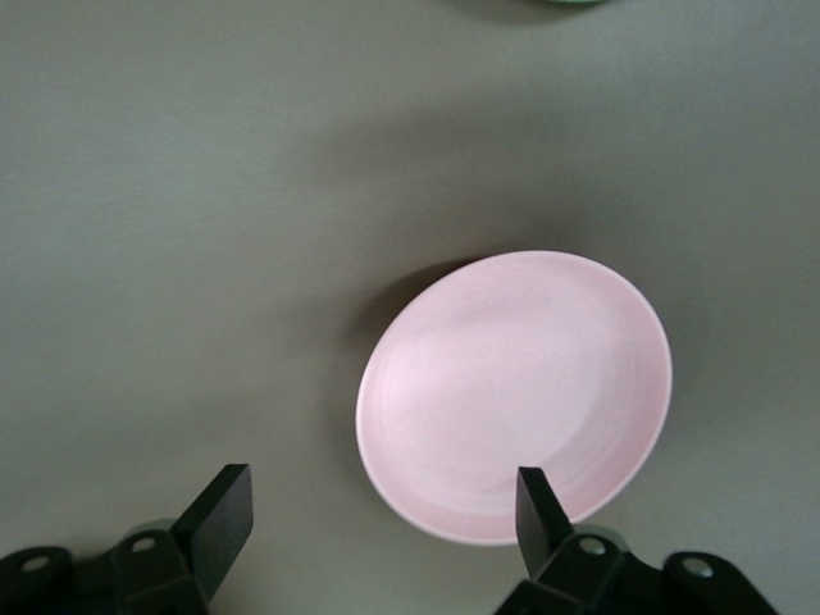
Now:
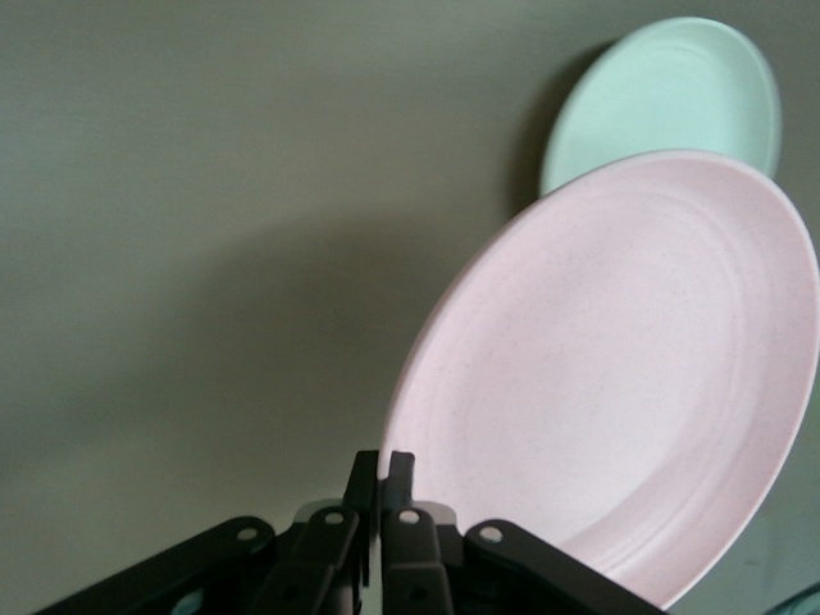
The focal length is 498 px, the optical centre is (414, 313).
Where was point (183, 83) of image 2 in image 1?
[797, 96]
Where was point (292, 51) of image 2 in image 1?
out of view
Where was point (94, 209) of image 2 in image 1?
[694, 206]
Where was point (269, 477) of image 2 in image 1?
[738, 473]
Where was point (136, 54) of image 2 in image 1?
[771, 71]
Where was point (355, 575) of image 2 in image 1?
on the gripper
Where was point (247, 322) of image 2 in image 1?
[772, 318]
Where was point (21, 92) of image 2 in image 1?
[679, 105]
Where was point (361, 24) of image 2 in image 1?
out of view
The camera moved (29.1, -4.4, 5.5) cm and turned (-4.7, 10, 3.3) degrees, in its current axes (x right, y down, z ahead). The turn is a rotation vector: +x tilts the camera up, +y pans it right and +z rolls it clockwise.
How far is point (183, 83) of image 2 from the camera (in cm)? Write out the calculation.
Same point in image 1: (797, 96)
Lens distortion: small
Without the rotation = (797, 96) rotated by (4.7, -10, -3.3) degrees = (673, 54)
Parallax in x = 673 - 183 = 490 px
Pixels from centre = 673 - 414 = 259 px
Depth = (focal length * move right - pixels from centre * move ahead) / parallax = (498 * 29.1 - 259 * 5.5) / 490 = (14491.8 - 1424.5) / 490 = 13067.3 / 490 = 26.7 cm
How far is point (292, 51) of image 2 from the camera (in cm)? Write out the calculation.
Same point in image 1: out of view, so can't triangulate
Depth by eye: about 27.3 cm
